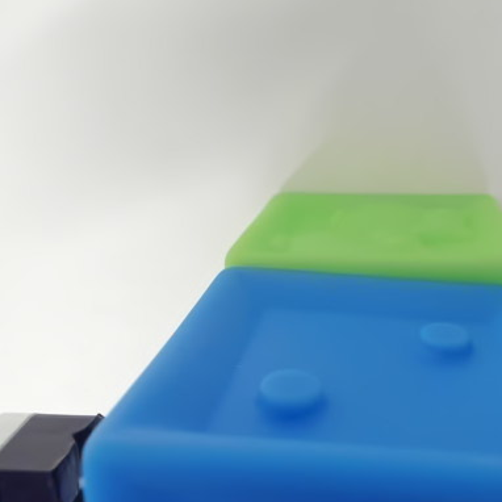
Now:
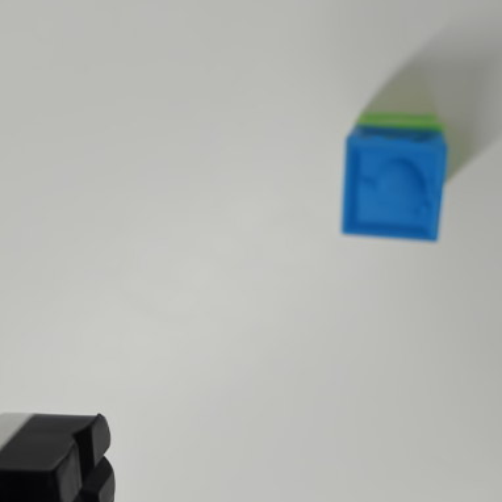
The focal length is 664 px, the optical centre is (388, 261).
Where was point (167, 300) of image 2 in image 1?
out of view
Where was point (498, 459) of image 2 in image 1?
out of view
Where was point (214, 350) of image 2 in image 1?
out of view
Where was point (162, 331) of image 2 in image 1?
out of view
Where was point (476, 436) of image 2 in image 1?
out of view
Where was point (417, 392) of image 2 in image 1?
out of view
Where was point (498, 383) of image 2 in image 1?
out of view
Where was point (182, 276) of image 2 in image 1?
out of view
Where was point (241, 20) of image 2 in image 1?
out of view
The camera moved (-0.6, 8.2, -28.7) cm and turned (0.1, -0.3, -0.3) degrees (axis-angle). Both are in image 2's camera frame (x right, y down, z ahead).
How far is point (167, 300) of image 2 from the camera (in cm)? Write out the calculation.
Match in image 1: out of view, so can't triangulate
Estimated depth: about 49.0 cm
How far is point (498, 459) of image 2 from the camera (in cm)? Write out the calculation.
Match in image 1: out of view, so can't triangulate
Estimated depth: about 52.4 cm
